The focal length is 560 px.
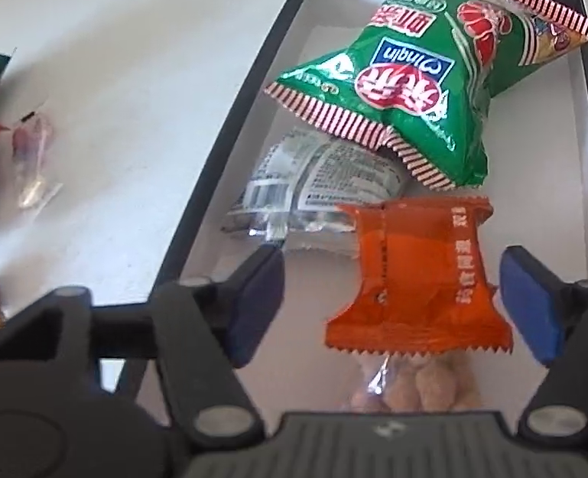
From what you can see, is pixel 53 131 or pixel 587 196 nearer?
pixel 587 196

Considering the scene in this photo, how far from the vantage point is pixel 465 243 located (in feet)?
0.531

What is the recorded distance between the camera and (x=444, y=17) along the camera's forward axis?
22.8cm

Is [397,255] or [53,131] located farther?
[53,131]

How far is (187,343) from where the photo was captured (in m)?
0.079

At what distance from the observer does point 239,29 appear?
1.185 ft

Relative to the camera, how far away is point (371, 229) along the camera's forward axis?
164mm

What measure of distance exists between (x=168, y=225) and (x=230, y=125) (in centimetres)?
6.0

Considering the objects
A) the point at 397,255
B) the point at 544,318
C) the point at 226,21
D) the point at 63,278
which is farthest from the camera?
the point at 226,21

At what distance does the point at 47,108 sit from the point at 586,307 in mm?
348

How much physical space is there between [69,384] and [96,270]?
8.34 inches

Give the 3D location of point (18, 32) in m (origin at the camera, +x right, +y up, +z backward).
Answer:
(-0.235, 0.155, -0.409)

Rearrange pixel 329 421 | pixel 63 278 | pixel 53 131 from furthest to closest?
pixel 53 131 → pixel 63 278 → pixel 329 421

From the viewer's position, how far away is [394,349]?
0.162m

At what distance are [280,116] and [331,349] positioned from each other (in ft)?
0.440

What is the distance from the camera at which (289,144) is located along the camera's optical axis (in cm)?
24.5

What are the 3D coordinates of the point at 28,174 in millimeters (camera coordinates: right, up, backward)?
(-154, 29, -301)

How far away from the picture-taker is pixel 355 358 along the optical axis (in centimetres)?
22.3

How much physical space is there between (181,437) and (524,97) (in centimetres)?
28.1

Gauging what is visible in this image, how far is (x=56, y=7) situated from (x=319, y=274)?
0.343 meters

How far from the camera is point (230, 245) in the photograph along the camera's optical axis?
9.78 inches

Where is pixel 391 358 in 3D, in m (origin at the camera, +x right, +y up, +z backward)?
(0.032, -0.042, -0.191)

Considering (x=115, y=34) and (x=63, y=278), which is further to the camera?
(x=115, y=34)
